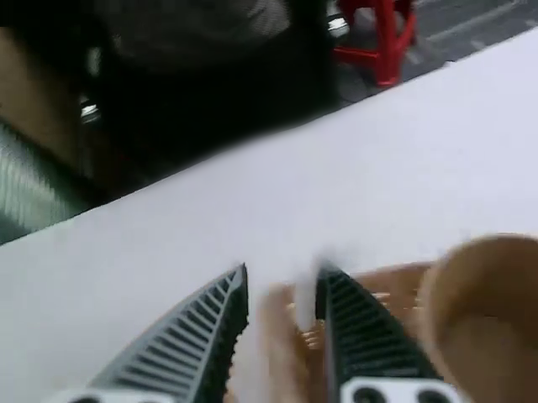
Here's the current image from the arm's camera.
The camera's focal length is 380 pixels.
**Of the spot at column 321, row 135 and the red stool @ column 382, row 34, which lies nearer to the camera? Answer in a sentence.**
The spot at column 321, row 135 is the nearer one.

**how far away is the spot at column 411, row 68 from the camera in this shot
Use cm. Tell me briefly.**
Looks like 129.8 cm.

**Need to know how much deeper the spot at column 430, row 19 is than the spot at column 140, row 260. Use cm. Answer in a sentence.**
I'd say 101.2 cm.

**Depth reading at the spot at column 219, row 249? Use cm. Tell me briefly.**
Close to 34.7 cm.

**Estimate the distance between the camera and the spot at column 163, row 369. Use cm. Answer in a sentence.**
It's 8.3 cm away.

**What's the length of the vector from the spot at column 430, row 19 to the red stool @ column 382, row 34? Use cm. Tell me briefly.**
45.8 cm or so.

